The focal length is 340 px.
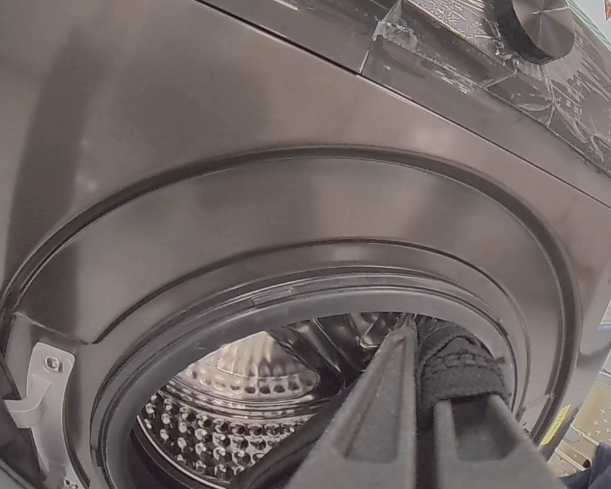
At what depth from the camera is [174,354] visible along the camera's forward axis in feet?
0.58

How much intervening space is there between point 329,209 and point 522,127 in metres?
0.12

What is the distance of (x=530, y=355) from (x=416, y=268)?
16.0cm

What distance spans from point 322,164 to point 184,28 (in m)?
0.09

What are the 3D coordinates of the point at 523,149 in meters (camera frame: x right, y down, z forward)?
(0.125, -0.051, 0.163)

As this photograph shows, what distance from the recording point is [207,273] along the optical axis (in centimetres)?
17.1

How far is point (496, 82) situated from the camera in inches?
5.59

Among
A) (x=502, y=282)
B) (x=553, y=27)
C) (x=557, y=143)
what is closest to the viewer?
(x=553, y=27)

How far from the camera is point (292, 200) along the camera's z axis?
0.538 ft

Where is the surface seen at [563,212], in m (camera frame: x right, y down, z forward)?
(0.175, -0.014, 0.189)

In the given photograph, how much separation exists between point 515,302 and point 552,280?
37mm

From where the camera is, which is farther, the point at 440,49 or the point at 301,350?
the point at 301,350

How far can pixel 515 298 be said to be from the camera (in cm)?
22.1

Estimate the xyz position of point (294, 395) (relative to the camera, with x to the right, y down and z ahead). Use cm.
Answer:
(-2.7, 25.3, 58.2)

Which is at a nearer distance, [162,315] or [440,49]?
[440,49]

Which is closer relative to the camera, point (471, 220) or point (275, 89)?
point (275, 89)

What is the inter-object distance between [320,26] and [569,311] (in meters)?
0.29

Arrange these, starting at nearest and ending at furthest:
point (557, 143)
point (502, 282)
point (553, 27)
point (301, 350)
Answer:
point (553, 27)
point (557, 143)
point (502, 282)
point (301, 350)

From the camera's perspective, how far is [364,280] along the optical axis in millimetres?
182

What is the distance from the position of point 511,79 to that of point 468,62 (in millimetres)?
29

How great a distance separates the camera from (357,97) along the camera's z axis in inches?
5.54

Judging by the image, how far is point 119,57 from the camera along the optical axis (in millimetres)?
123

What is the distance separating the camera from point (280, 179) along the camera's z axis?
15.8cm
